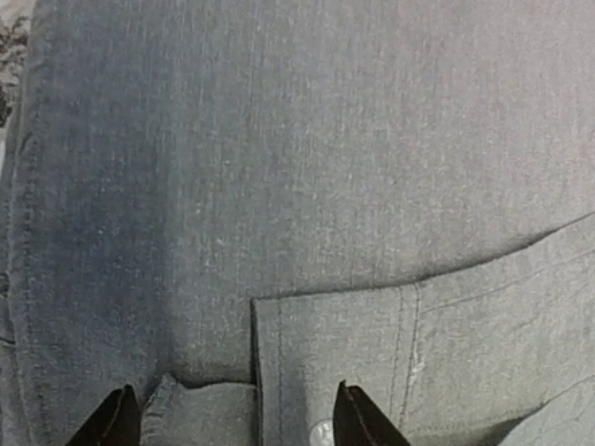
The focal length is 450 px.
What's the lateral misalignment of the buttoned cuff at (386, 380) relative to the jaws?
A) left: 4.8cm
B) right: 4.8cm
=> B
From the camera, how far is the buttoned cuff at (386, 380)?
A) 21.6cm
B) 12.9cm
=> B
